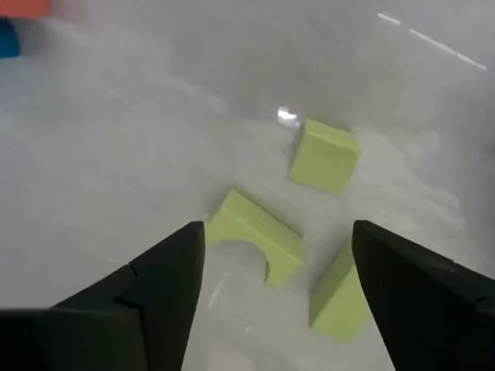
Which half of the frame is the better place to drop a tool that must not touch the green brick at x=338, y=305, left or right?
left

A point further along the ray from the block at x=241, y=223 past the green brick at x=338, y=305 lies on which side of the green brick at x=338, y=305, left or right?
right

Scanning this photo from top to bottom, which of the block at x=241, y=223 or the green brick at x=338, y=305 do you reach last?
the green brick

